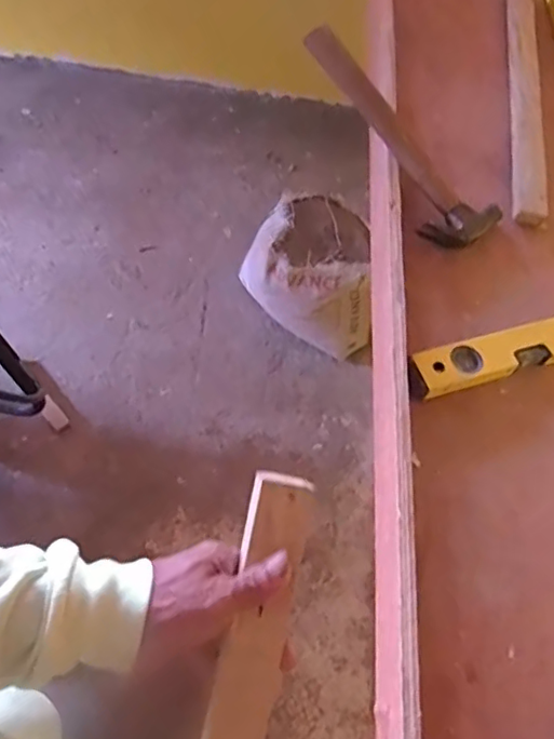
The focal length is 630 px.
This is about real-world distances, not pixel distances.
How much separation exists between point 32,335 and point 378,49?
3.321ft

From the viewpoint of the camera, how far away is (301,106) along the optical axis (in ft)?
6.629

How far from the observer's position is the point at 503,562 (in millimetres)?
632

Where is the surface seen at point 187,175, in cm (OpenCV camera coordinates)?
(-26.2, -56.5, 186.9)

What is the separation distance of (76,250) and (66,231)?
2.59 inches

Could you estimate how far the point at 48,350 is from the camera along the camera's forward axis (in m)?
1.519

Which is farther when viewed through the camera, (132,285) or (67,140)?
(67,140)

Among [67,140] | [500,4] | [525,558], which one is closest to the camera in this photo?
[525,558]

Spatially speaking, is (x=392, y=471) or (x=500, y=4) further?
(x=500, y=4)

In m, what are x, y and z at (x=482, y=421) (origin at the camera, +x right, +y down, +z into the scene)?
(0.229, 0.059, 0.701)

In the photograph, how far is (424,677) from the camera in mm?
570

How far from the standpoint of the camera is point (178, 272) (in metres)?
1.703

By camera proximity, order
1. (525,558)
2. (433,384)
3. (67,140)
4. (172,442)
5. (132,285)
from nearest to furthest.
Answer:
(525,558) → (433,384) → (172,442) → (132,285) → (67,140)

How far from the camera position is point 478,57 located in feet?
3.407

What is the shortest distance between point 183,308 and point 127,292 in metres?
0.152

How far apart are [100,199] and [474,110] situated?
114.1 cm

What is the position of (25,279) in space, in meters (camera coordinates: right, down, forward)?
(-0.635, -0.226, 1.607)

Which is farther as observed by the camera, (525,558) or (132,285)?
(132,285)

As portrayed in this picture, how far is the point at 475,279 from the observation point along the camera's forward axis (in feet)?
2.636

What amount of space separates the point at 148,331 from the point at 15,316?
32.1 cm

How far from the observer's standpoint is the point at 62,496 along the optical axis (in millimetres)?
1353

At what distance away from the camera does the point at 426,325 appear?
0.748m

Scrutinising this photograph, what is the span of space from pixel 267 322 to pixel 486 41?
79.1cm
